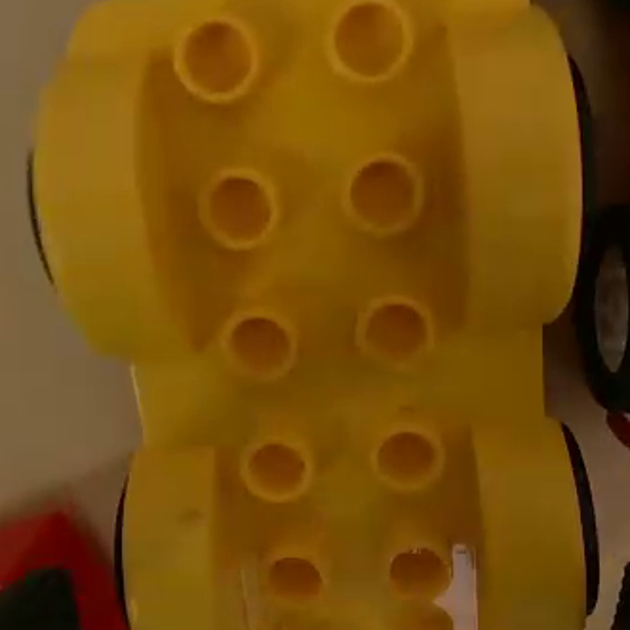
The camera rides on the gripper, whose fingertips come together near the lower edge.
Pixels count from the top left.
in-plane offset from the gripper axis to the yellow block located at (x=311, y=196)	0.4cm left, then 5.1cm up.
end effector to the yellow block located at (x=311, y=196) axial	0.8cm.
